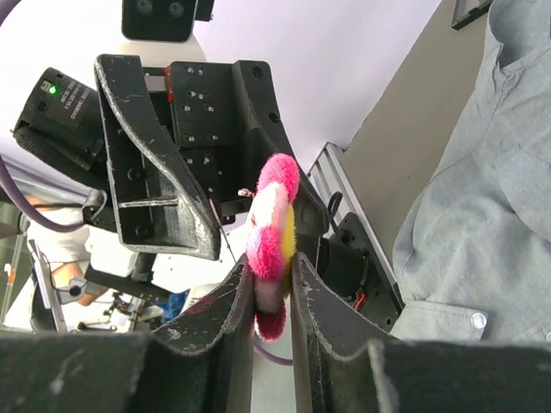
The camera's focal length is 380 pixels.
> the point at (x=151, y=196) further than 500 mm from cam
no
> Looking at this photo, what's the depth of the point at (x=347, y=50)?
617 mm
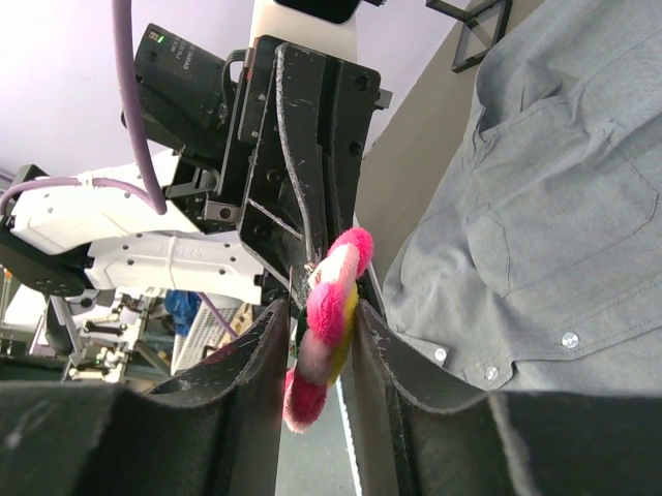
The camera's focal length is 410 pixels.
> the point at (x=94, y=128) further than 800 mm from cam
no
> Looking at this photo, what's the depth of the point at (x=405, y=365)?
87 mm
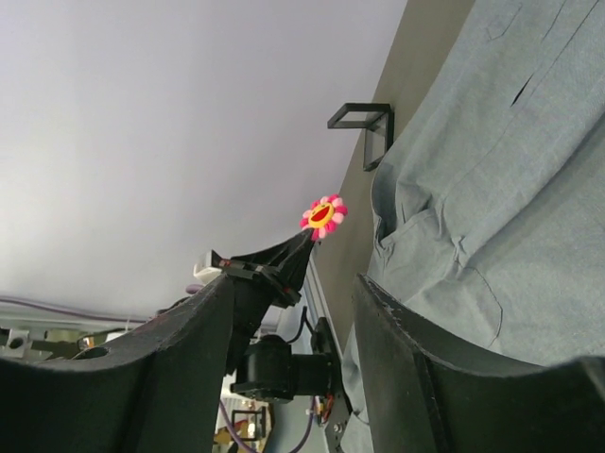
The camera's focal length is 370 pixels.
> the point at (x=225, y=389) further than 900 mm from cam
no
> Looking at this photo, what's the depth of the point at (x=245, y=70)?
593 mm
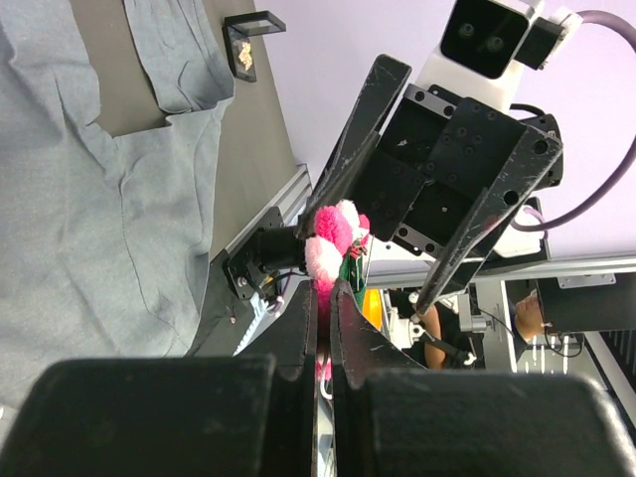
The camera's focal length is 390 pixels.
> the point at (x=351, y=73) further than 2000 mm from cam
no
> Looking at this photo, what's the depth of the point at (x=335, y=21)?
677 mm
